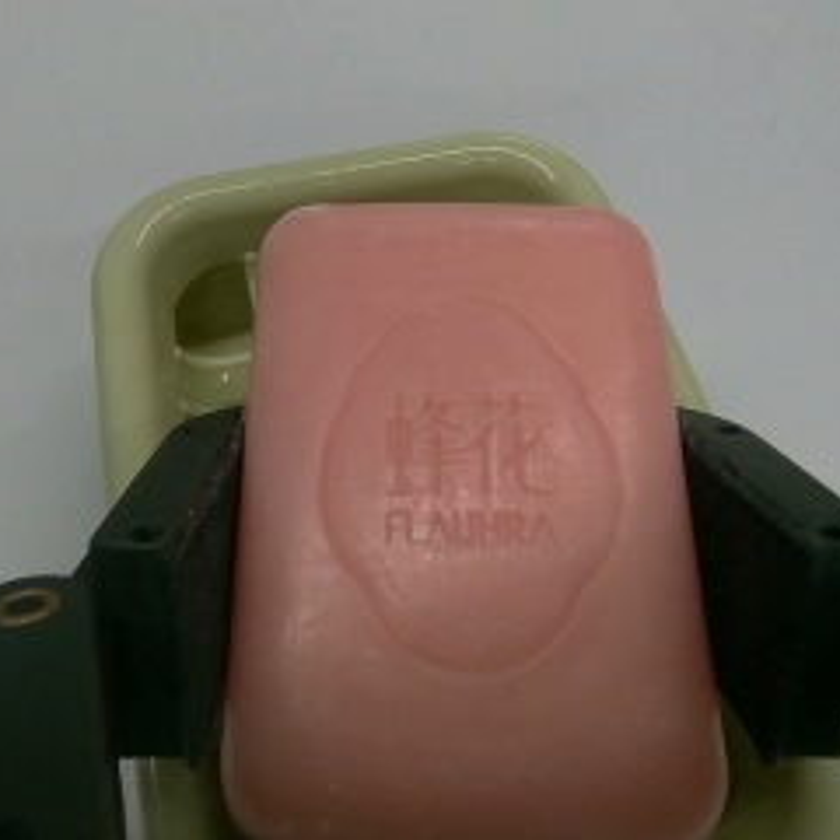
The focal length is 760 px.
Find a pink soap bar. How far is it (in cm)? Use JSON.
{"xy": [470, 691], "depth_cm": 6.9}
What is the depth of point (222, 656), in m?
0.076
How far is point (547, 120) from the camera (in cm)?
17.5
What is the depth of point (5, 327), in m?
0.151
